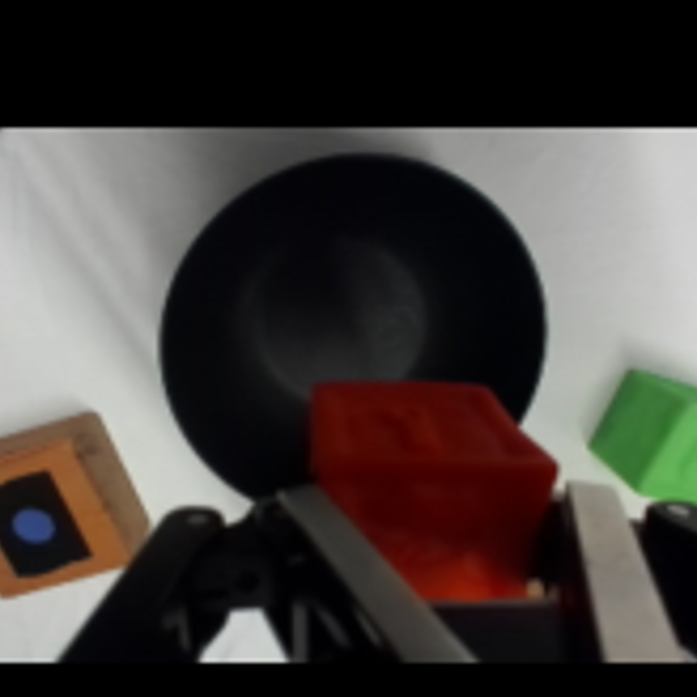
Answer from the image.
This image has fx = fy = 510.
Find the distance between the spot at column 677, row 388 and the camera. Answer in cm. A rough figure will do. 29 cm
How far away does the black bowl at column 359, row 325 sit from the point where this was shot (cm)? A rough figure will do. 29 cm
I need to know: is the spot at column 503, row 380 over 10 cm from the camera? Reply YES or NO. YES
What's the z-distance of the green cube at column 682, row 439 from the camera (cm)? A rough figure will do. 27 cm
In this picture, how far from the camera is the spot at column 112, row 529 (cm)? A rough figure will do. 27 cm
